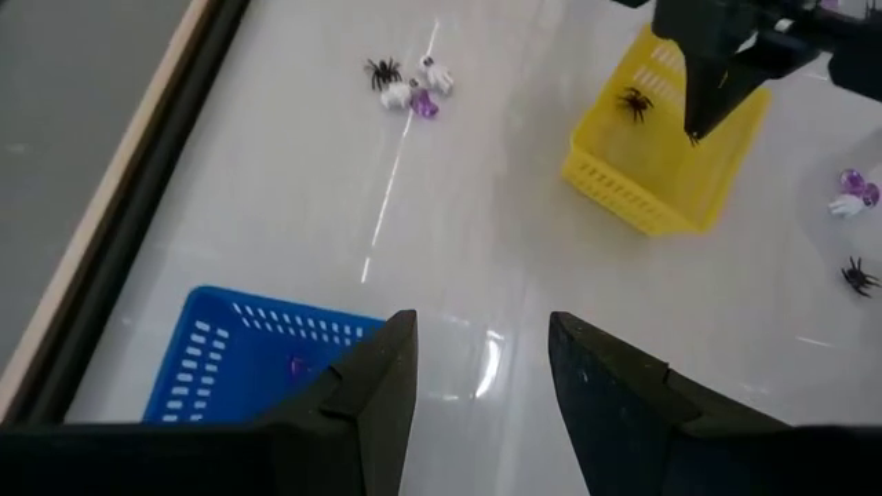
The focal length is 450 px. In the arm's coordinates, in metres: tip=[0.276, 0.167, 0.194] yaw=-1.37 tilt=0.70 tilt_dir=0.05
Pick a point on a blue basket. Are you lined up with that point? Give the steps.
Blue basket: at (255, 345)
Going straight down, the gripper lands at: (426, 380)
Offset right in the picture ≈ -0.110 m
Offset up in the picture ≈ 0.021 m
Picture right, in the arm's axes = (cos(yaw), sin(yaw)) = (cos(-1.37), sin(-1.37)) = (0.199, -0.980)
Picture up, in the arm's axes = (-sin(yaw), cos(yaw)) = (0.980, 0.199)
Move = offset right × picture right + offset up × picture up = -0.110 × (0.199, -0.980) + 0.021 × (0.980, 0.199) = (-0.001, 0.112) m
Target = tip + move = (0.276, 0.167) + (-0.001, 0.112) = (0.275, 0.279) m
Length of the move = √((-0.001)² + 0.112²) = 0.112 m
Lined up (within 0.02 m)? 0.112 ≥ 0.02, so no
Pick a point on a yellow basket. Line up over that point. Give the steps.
Yellow basket: at (656, 178)
Going straight down, the gripper lands at: (426, 380)
Offset right in the picture ≈ 0.191 m
Offset up in the picture ≈ 0.162 m
Picture right, in the arm's axes = (cos(yaw), sin(yaw)) = (cos(-1.37), sin(-1.37)) = (0.199, -0.980)
Picture up, in the arm's axes = (-sin(yaw), cos(yaw)) = (0.980, 0.199)
Move = offset right × picture right + offset up × picture up = 0.191 × (0.199, -0.980) + 0.162 × (0.980, 0.199) = (0.197, -0.155) m
Target = tip + move = (0.276, 0.167) + (0.197, -0.155) = (0.473, 0.012) m
Length of the move = √(0.197² + (-0.155)²) = 0.251 m
Lined up before the move (within 0.02 m)? 0.251 ≥ 0.02, so no
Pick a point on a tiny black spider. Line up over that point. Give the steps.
Tiny black spider: at (636, 101)
Going straight down, the gripper lands at: (426, 380)
Offset right in the picture ≈ 0.180 m
Offset up in the picture ≈ 0.235 m
Picture right, in the arm's axes = (cos(yaw), sin(yaw)) = (cos(-1.37), sin(-1.37)) = (0.199, -0.980)
Picture up, in the arm's axes = (-sin(yaw), cos(yaw)) = (0.980, 0.199)
Move = offset right × picture right + offset up × picture up = 0.180 × (0.199, -0.980) + 0.235 × (0.980, 0.199) = (0.266, -0.130) m
Target = tip + move = (0.276, 0.167) + (0.266, -0.130) = (0.542, 0.037) m
Length of the move = √(0.266² + (-0.130)²) = 0.296 m
Lined up before the move (within 0.02 m)? 0.296 ≥ 0.02, so no
